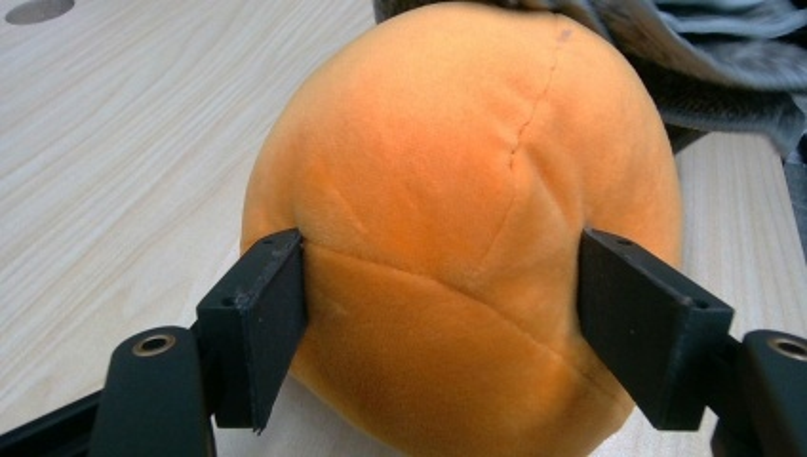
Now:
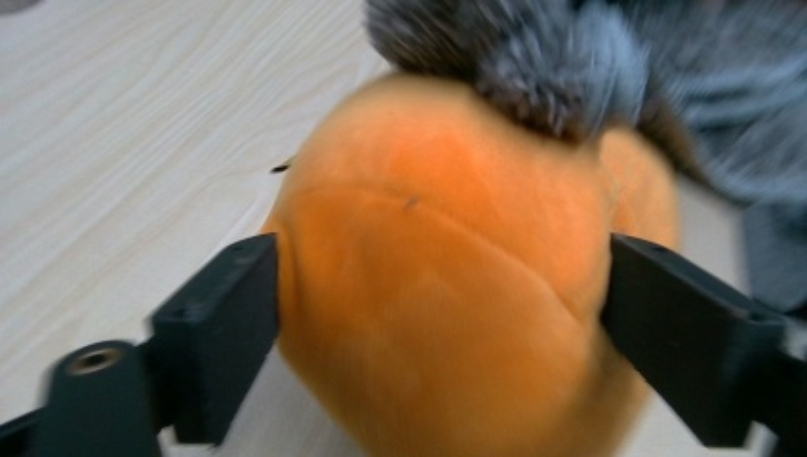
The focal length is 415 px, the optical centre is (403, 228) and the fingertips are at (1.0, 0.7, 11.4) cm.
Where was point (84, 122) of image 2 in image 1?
[119, 111]
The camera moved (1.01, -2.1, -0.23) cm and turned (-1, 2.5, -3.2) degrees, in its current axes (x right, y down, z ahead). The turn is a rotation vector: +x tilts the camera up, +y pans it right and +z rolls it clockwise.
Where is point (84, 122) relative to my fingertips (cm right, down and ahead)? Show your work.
Same point in image 1: (119, 111)
Lens distortion: small
Without the rotation = (119, 111) rotated by (1, -2.5, 3.2) degrees = (97, 83)
Shift in y = 83 − 122 = -39 px
Pixels from centre = 83 − 228 = -145 px
Depth = (focal length × move down − pixels from centre × move ahead) ÷ shift = (415 × (-2.1) − (-145) × (-0.23)) ÷ (-39) = (-871.5 − 33.35) ÷ (-39) = -904.85 ÷ (-39) = 23.2 cm
Right of the camera ≈ -18.1 cm
Down from the camera ≈ -6.0 cm
From the fingertips = (right, down, depth) − fingertips = (-18.1, -6.0, 23.2) − (1.0, 0.7, 11.4) = (-19.1, -6.7, 11.8) cm
Between the fingers? no
